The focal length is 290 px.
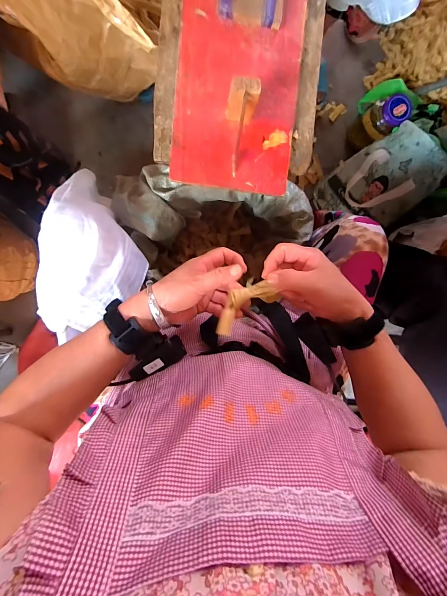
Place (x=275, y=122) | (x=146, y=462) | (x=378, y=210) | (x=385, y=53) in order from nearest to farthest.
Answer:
1. (x=146, y=462)
2. (x=275, y=122)
3. (x=378, y=210)
4. (x=385, y=53)

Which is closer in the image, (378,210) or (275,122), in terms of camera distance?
(275,122)

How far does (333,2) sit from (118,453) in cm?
81.4

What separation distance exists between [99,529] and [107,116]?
2.859 ft

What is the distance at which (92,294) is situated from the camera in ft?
1.301

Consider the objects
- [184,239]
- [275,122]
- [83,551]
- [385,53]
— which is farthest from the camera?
[385,53]

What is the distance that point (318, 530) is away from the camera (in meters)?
0.205

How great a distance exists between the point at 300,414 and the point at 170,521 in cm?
14.7

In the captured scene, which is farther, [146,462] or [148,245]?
[148,245]

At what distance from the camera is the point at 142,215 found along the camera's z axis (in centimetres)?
45.4

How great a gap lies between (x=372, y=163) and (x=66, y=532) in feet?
2.703

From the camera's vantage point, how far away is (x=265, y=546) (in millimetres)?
192

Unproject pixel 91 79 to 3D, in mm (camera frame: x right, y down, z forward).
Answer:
(-292, -484, 612)

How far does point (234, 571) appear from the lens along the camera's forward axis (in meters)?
0.182

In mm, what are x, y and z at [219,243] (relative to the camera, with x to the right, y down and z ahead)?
(-8, -127, 647)

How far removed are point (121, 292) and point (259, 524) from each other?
31.7 centimetres

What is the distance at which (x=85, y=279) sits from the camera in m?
0.392

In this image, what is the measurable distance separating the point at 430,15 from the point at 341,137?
0.403m

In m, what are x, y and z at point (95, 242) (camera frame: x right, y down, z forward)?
(-0.175, -0.078, 0.396)

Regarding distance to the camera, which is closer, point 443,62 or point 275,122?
point 275,122

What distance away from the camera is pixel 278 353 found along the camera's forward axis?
43.3 centimetres

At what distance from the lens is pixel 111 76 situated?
0.625m

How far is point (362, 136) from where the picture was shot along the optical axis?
0.821 m
